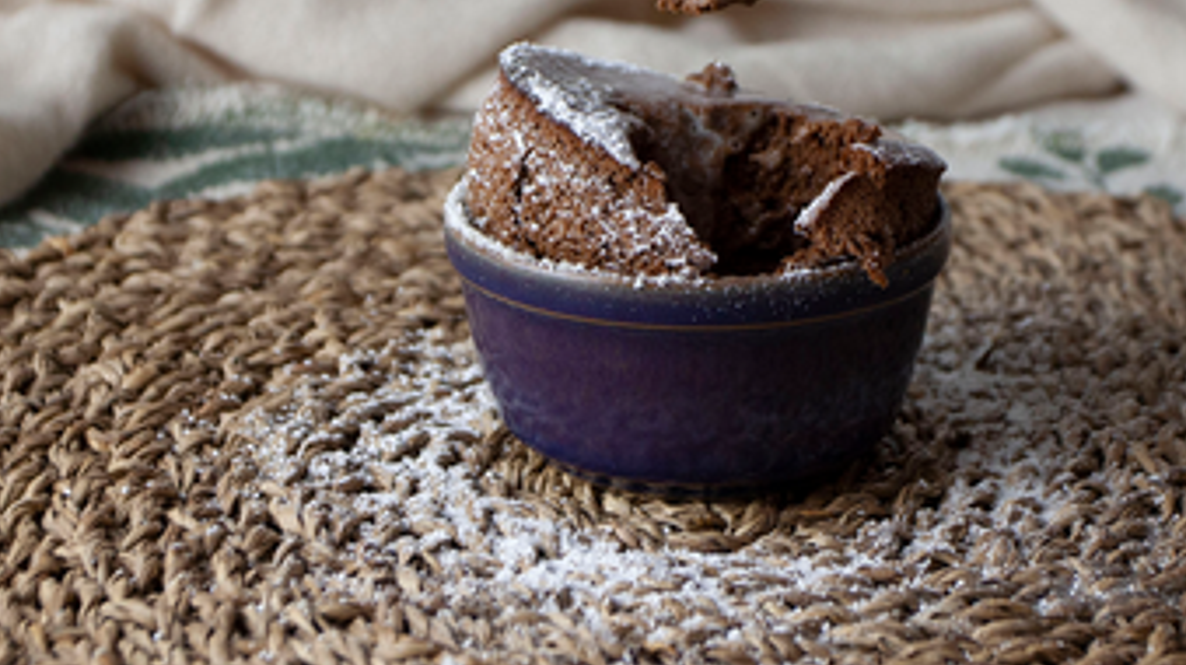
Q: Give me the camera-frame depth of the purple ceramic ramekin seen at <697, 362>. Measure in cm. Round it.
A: Its depth is about 50 centimetres.
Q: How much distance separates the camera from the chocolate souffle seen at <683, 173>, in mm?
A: The chocolate souffle seen at <683, 173> sits about 527 millimetres away.
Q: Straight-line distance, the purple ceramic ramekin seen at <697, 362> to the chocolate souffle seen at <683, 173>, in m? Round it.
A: roughly 0.04 metres
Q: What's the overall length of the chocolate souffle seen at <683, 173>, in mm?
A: 85 millimetres.
